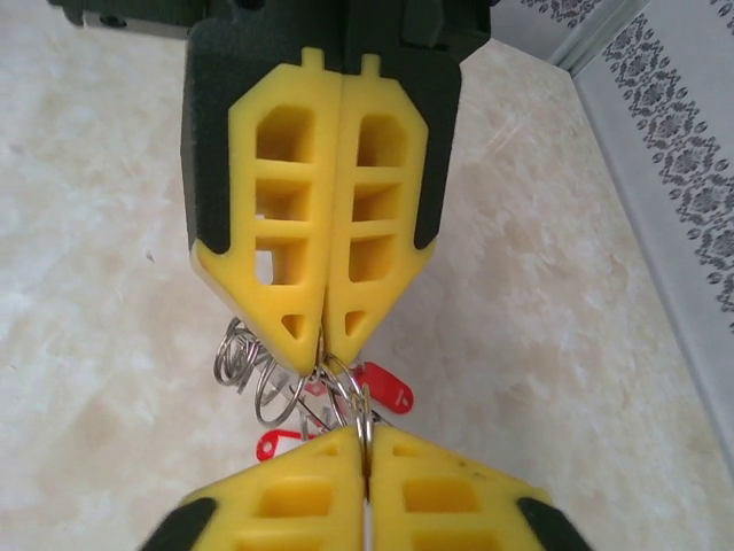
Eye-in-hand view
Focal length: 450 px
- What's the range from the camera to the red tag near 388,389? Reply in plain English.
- Roughly 0.310 metres from the viewpoint.
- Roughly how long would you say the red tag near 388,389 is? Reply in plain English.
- 0.046 metres end to end.
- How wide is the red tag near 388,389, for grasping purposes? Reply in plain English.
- 0.020 metres or so.
